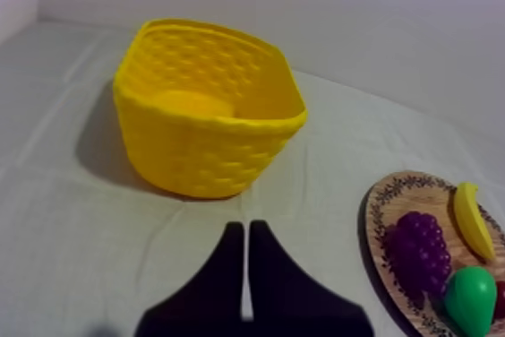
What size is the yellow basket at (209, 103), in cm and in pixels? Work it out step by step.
True size ≈ 18.5 cm
Opposite edges: (119, 68), (281, 149)
Apparent size = sqrt((281 - 119)^2 + (149 - 68)^2) = 181 px
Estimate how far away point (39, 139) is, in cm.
38.1
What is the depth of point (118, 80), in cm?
30.7
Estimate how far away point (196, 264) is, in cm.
31.9
